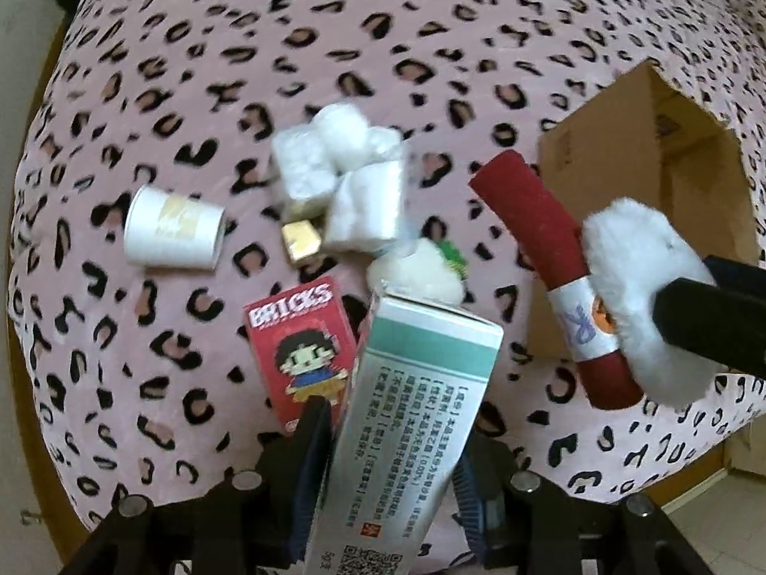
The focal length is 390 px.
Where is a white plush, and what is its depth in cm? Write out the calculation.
Position in the image: (411, 266)
Opposite edges: (373, 261), (457, 274)
Span in pixels = √((457 − 373)² + (274 − 261)²) = 85 px
True span ≈ 6.9 cm
Distance = focal length × true span / span in pixels = 390 × 6.9 / 85 = 31.7 cm
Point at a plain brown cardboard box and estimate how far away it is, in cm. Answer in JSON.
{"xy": [644, 143], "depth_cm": 20.8}
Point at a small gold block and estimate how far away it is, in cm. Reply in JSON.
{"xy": [302, 240], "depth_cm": 31.7}
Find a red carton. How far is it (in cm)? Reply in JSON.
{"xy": [298, 329], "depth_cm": 29.5}
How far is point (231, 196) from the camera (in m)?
0.334
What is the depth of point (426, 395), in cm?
8.7
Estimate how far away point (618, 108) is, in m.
0.239
